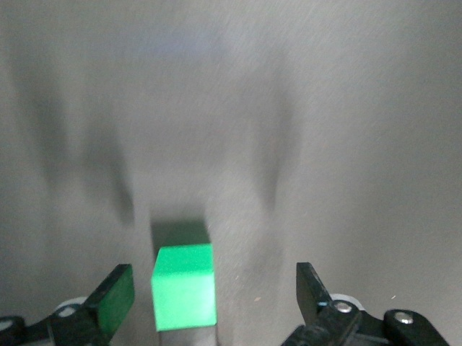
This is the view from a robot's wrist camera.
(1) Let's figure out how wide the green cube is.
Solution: 3.6 cm
